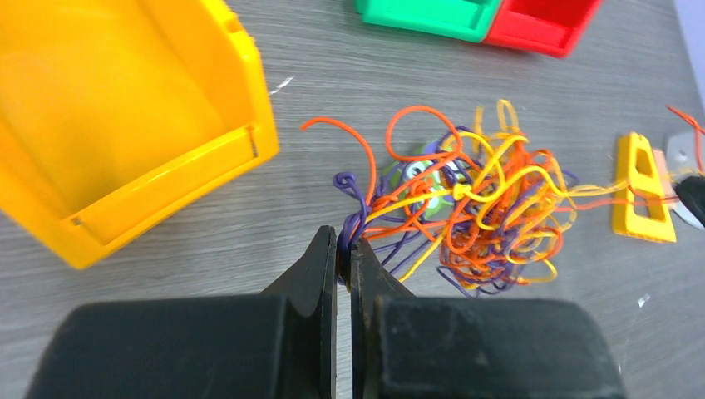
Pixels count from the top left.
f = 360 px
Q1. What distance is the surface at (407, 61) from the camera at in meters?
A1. Around 0.317m.

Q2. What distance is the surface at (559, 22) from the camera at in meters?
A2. Around 0.364m.

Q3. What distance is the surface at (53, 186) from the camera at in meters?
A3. Around 0.190m.

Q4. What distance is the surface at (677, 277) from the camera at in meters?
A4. Around 0.436m.

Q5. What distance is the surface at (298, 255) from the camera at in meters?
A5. Around 0.244m.

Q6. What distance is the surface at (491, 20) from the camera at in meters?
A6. Around 0.311m.

